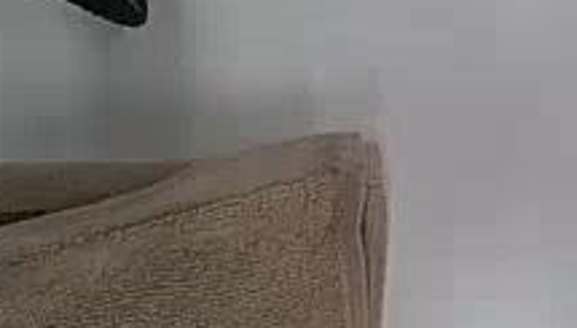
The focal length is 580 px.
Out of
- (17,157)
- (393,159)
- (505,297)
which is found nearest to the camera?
(17,157)

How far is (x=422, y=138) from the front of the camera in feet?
0.747

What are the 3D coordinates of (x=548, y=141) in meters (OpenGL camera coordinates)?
(0.115, 0.010, -0.243)

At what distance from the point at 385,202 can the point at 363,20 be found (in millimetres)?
71

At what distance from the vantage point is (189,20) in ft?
0.652

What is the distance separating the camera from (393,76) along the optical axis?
0.717 feet

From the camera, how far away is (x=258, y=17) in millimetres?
203

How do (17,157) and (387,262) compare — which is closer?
(17,157)

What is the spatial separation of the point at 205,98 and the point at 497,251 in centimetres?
14.3

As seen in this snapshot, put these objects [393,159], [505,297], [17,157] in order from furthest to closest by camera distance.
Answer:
[505,297], [393,159], [17,157]

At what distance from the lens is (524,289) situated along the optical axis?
259 millimetres

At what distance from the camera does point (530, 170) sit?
0.244 meters

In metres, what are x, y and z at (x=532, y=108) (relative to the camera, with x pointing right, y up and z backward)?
(0.104, 0.024, -0.237)

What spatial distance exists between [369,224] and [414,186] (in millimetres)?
24

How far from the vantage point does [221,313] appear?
8.55 inches

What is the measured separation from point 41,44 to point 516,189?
0.189m

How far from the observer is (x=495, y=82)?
0.753ft

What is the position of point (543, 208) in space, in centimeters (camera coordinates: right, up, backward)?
(11.6, -2.0, -25.1)

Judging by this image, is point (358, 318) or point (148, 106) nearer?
point (148, 106)

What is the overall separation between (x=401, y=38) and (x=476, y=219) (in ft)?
0.280

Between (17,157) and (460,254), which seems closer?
(17,157)

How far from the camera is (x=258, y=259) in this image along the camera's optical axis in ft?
0.702

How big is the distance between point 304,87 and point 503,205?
10.4 cm
